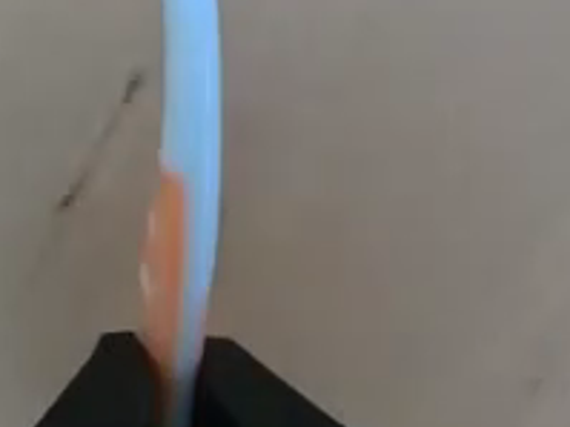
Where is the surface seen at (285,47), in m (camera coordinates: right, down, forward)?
(-0.001, -0.021, 0.120)

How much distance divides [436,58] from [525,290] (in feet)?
0.105

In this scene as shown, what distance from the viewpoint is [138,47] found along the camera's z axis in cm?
11.7

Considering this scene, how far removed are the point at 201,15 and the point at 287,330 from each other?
0.138ft

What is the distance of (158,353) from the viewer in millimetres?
100

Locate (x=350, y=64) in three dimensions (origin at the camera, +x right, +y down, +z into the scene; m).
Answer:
(0.008, -0.019, 0.121)

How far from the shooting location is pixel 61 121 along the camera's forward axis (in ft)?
0.380

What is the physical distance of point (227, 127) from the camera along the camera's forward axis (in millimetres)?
119

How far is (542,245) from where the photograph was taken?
128 millimetres

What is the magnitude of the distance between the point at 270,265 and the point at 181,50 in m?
0.030

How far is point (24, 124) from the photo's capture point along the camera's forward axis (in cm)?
11.5

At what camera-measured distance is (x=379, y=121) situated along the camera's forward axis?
12.3 cm

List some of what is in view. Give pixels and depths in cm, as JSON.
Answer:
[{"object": "orange-and-white toothbrush", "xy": [179, 64], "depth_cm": 11.8}]

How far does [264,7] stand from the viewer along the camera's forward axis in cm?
11.9

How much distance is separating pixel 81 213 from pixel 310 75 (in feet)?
0.111
